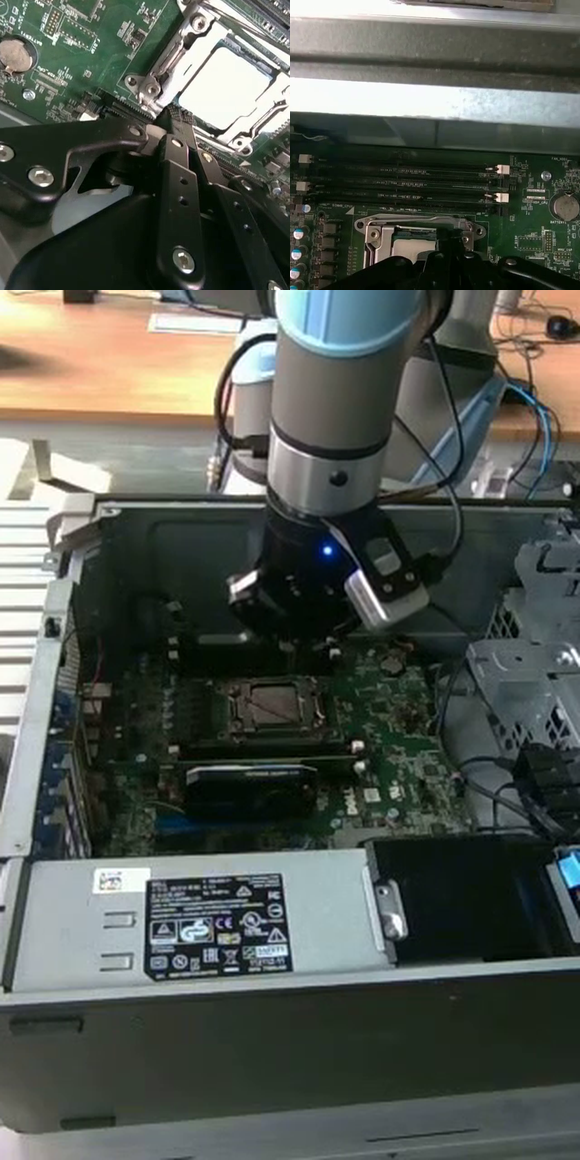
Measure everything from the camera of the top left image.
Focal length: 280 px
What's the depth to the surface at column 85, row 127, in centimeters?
10
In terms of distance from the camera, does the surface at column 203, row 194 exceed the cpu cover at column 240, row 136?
no
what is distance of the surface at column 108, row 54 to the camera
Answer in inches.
6
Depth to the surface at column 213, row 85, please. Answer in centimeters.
16
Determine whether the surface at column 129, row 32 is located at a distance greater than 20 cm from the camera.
no
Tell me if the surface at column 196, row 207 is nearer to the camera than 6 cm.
no
